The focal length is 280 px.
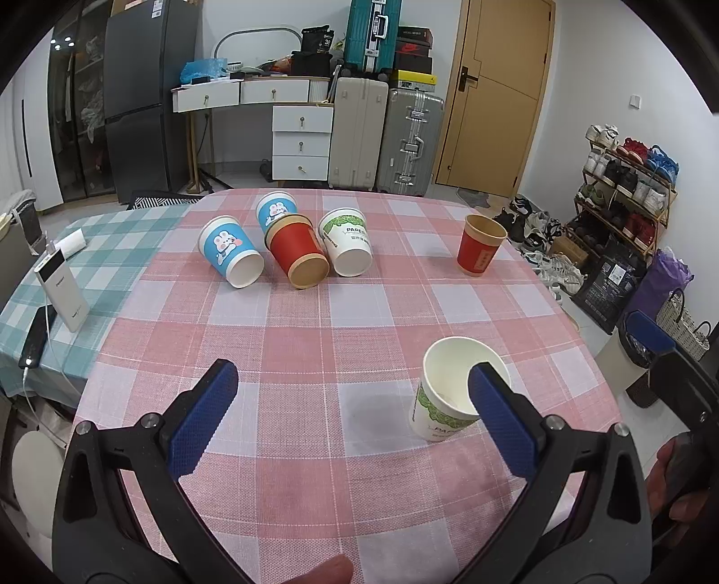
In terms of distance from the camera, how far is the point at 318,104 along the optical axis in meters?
1.365

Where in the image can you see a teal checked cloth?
[112,252]

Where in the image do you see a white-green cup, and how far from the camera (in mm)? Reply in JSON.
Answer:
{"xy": [346, 241], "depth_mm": 370}

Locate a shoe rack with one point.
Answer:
[629,180]

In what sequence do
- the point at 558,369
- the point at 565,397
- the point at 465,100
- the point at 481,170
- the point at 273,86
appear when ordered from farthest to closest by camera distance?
the point at 481,170 → the point at 465,100 → the point at 273,86 → the point at 558,369 → the point at 565,397

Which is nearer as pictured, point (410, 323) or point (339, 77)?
point (410, 323)

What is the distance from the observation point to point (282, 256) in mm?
355

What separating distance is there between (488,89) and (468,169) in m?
0.800

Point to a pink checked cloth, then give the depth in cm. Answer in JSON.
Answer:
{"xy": [314, 342], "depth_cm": 30.4}

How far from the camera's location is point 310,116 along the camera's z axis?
1395 millimetres

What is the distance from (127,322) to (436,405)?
14.72 inches

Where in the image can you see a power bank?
(62, 292)

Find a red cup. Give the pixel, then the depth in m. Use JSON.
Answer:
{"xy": [480, 245], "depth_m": 0.395}

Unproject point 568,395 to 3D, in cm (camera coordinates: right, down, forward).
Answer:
(28.9, 15.2, 26.2)

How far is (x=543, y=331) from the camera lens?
0.352 metres

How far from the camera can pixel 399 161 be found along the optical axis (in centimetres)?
160.7

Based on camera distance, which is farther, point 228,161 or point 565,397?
point 228,161

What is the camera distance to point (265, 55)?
138.6cm

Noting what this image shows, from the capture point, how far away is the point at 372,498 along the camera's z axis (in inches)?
7.05

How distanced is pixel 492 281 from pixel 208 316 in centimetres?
44.3

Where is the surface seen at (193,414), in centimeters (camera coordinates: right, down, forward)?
(-5.4, 4.4, 7.4)

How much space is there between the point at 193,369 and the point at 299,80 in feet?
5.273

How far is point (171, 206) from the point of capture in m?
0.709
